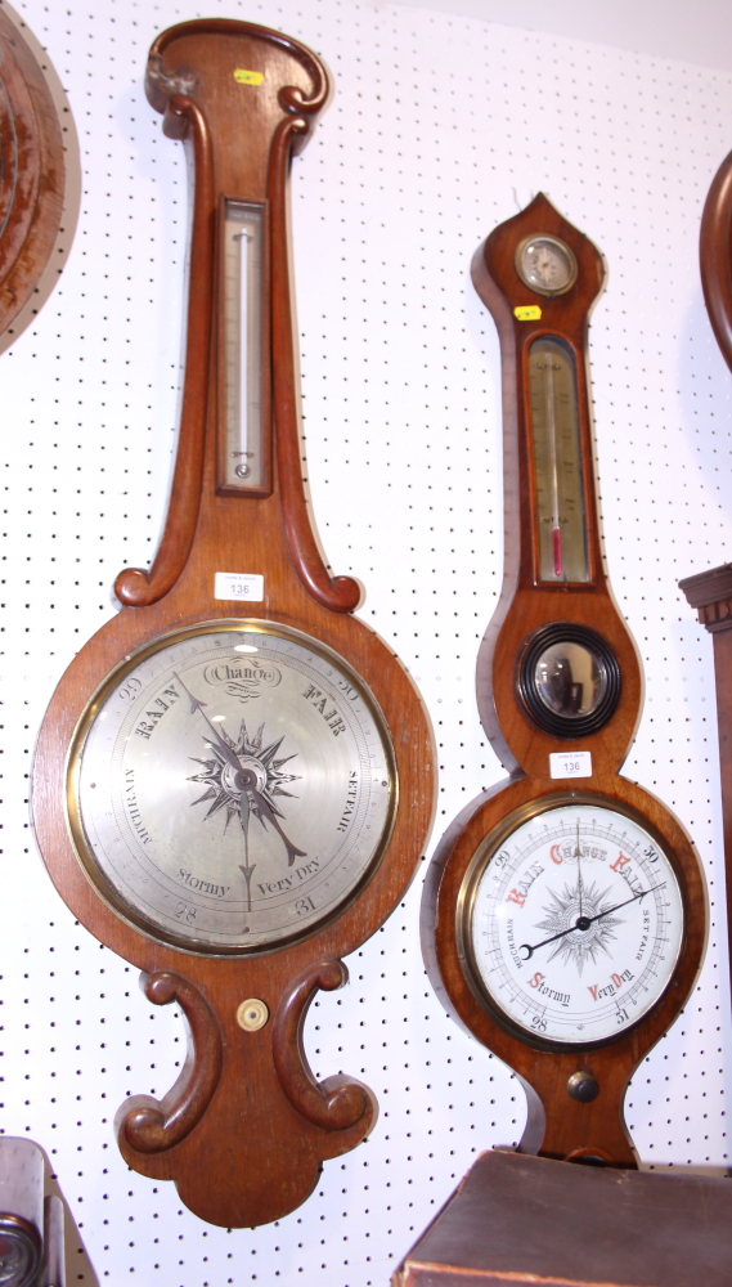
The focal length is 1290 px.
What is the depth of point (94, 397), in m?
1.070
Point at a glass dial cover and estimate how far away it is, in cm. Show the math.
Position in the image: (230, 787)
Edge pixels: (135, 923), (328, 650)
Size in pixels = √((328 - 135)² + (923 - 650)²) = 334 px
Physical size ≈ 26.2 cm
Distance = focal length × physical size / size in pixels = 1290 × 26.2 / 334 = 101.2 cm
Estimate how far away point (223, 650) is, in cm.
102.4
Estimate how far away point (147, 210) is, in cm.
110.5
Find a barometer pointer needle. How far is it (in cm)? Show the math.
Position in the image: (245, 779)
Edge pixels: (175, 673), (293, 861)
Size in pixels = √((293 - 175)² + (861 - 673)²) = 222 px
Physical size ≈ 17.4 cm
Distance = focal length × physical size / size in pixels = 1290 × 17.4 / 222 = 101.1 cm
